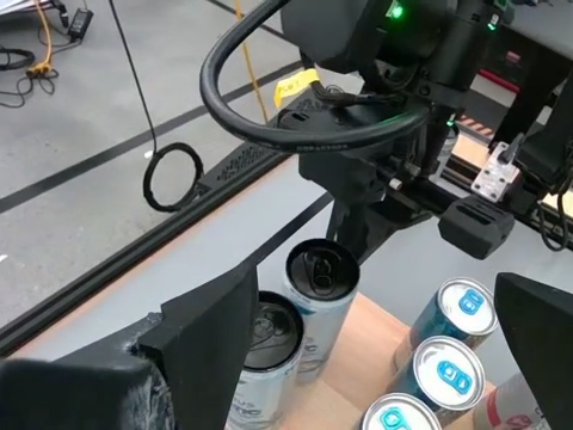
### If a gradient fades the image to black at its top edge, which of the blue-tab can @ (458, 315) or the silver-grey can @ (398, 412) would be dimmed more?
The blue-tab can.

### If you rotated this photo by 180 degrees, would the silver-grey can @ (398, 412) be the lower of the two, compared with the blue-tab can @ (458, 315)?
No.

